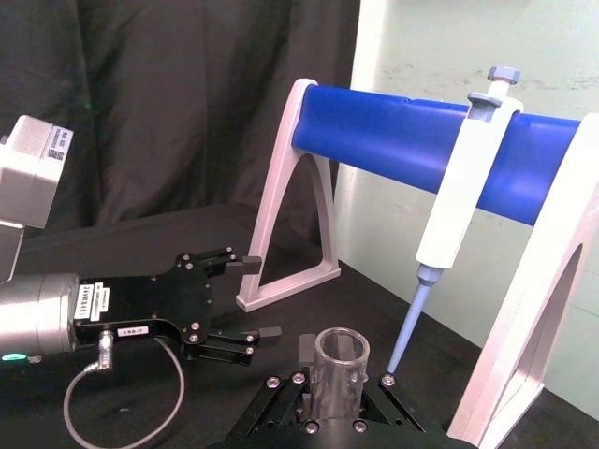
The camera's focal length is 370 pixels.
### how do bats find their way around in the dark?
most bats use echolocation, making high-pitched sounds and listening for the echoes.

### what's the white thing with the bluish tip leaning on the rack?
a pipette

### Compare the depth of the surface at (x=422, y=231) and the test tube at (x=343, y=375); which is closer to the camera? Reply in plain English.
Out of the surface at (x=422, y=231) and the test tube at (x=343, y=375), closest to the camera is the test tube at (x=343, y=375).

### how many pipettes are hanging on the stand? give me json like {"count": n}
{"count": 1}

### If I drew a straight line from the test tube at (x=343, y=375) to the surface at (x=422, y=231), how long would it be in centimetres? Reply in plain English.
The segment joining the test tube at (x=343, y=375) and the surface at (x=422, y=231) has a length of 73.4 cm.

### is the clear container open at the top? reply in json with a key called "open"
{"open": true}

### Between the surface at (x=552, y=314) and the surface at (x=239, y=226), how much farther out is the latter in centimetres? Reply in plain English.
The extra depth of the surface at (x=239, y=226) over the surface at (x=552, y=314) is 38.5 cm.

